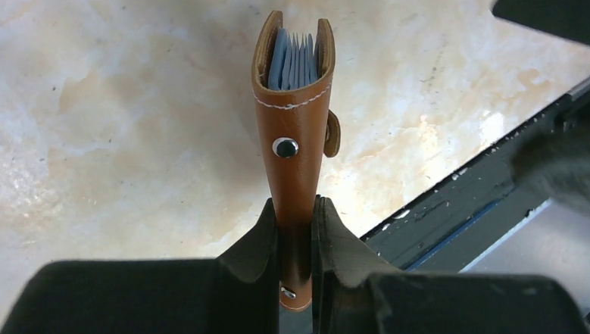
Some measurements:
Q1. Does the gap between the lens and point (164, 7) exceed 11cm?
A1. Yes.

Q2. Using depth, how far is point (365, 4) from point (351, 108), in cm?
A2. Roughly 6.0cm in a straight line.

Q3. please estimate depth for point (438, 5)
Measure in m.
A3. It's roughly 0.202m from the lens.

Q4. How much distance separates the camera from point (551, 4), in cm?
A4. It's about 9.6cm away.

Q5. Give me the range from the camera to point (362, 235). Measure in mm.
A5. Around 258mm.

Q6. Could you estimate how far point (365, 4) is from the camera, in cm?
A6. About 18.1cm from the camera.

